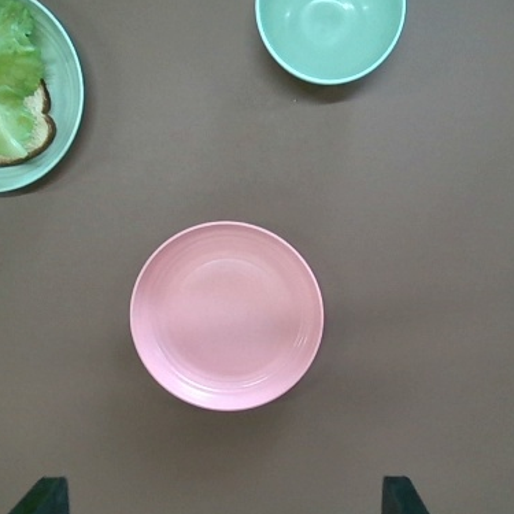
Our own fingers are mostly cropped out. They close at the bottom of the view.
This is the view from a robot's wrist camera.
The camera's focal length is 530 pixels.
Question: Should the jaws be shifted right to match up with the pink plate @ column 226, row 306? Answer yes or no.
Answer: no

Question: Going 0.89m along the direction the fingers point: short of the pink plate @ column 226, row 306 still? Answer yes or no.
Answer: no

